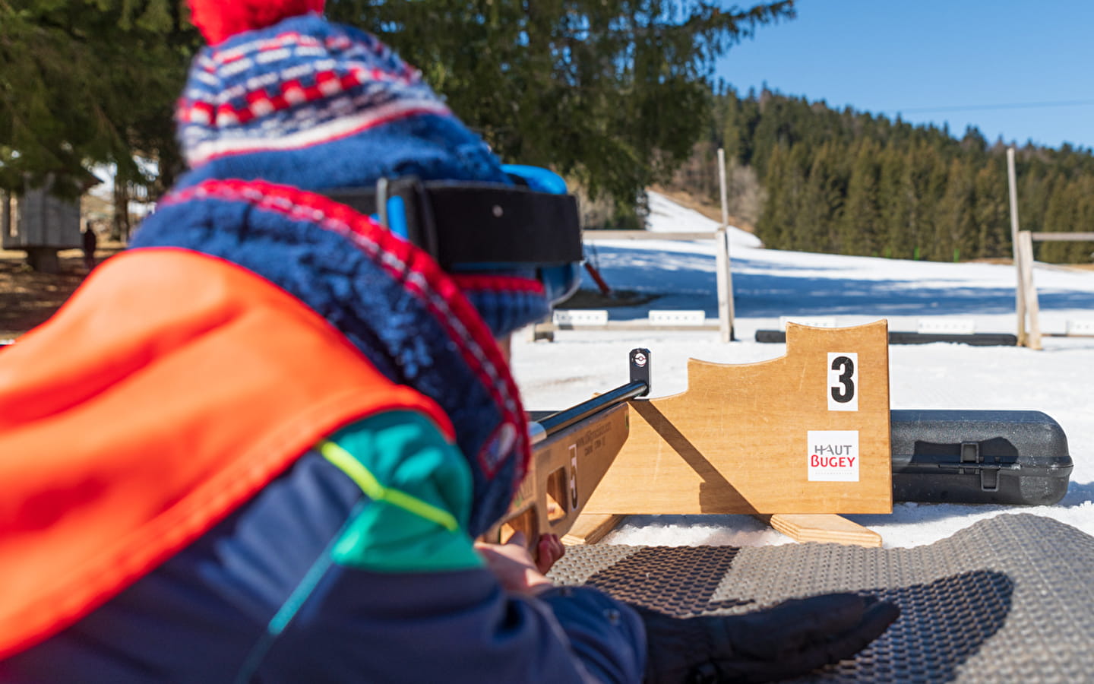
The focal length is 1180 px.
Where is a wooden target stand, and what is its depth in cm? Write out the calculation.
Position in the image: (763, 442)
Edge pixels: (567, 534), (889, 406)
Apparent span = sqrt((889 - 567)**2 + (534 - 406)**2) = 347 px
Actual span ~ 47.2 cm
Distance = focal length * actual span / apparent span = 1180 * 47.2 / 347 = 160.5 cm
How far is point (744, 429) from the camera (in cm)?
161.9
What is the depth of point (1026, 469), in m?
1.66
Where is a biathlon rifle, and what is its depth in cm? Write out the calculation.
Position in the image: (571, 459)
Edge pixels: (506, 539), (648, 349)
Apparent span = sqrt((648 - 506)**2 + (539 - 349)**2) = 237 px
Actual span ~ 25.1 cm
Distance = focal length * actual span / apparent span = 1180 * 25.1 / 237 = 125.0 cm
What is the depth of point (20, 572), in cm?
64.6
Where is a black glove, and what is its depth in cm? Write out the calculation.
Position in the image: (761, 639)
Edge pixels: (648, 657), (899, 613)
Apparent span = sqrt((899 - 648)**2 + (657 - 613)**2) = 255 px
Actual span ~ 21.9 cm
Distance = focal length * actual span / apparent span = 1180 * 21.9 / 255 = 101.3 cm
